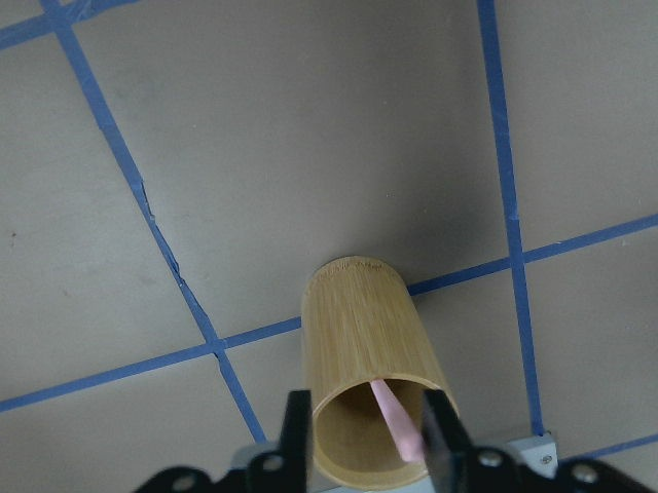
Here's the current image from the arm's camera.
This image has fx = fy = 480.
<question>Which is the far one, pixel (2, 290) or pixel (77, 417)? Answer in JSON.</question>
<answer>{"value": "pixel (77, 417)"}</answer>
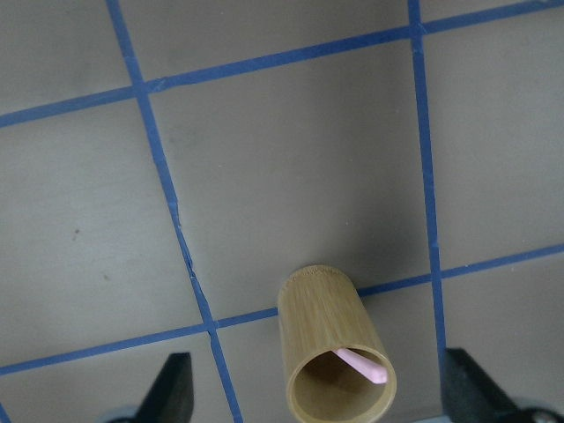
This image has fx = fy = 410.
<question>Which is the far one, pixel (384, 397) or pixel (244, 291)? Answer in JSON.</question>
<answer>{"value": "pixel (244, 291)"}</answer>
